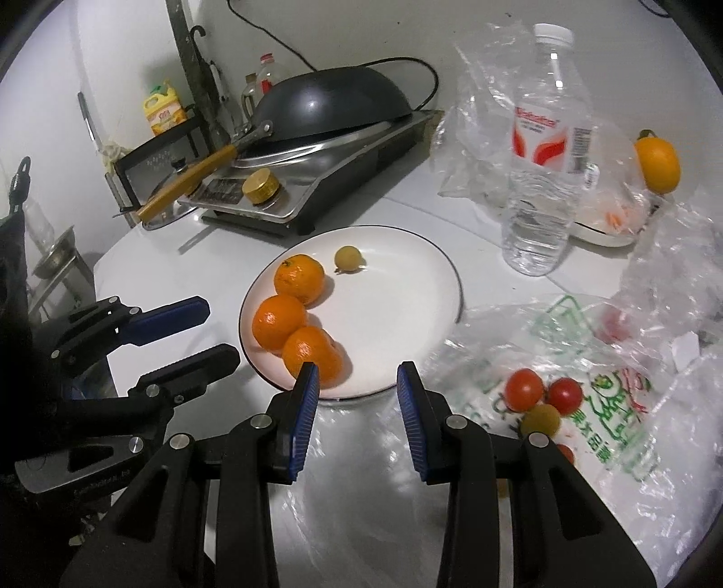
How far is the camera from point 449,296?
0.645 feet

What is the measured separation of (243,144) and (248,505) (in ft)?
1.465

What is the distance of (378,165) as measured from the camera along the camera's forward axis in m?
0.396

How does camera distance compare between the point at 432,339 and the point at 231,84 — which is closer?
the point at 432,339

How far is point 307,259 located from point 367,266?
61 millimetres

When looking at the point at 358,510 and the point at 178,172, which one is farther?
the point at 178,172

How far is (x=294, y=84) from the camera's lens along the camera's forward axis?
338 millimetres

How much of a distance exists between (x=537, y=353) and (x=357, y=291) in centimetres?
15.8

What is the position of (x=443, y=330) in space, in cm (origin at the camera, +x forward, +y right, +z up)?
(18.0, 5.7, -2.4)

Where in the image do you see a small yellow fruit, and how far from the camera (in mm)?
[347,258], 249 mm

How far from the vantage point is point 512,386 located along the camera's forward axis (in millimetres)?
148

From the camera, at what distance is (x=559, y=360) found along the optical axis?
15.9 centimetres

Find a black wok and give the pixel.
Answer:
(329, 108)

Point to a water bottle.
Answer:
(543, 153)

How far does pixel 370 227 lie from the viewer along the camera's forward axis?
265mm

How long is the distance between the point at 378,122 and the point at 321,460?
41.7cm

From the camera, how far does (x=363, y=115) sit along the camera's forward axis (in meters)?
0.348

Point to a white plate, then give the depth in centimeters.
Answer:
(406,280), 23.9 centimeters

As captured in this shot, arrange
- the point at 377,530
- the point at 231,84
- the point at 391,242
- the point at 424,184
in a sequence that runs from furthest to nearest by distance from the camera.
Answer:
1. the point at 231,84
2. the point at 424,184
3. the point at 391,242
4. the point at 377,530

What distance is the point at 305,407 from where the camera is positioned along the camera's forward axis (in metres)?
0.089

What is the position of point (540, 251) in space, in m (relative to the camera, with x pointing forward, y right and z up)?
(0.208, 0.164, 0.039)

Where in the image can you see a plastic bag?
(600,408)
